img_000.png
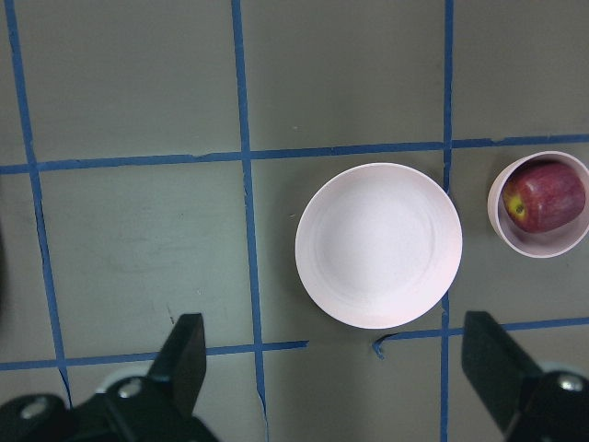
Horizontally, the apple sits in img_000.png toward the right.
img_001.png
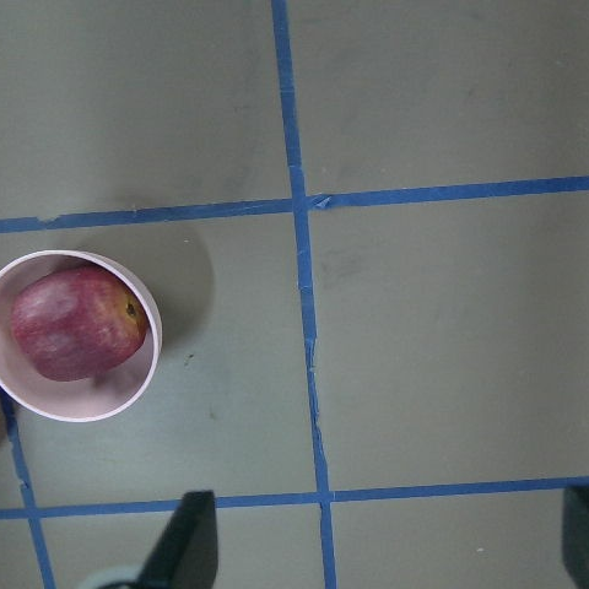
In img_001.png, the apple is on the left.
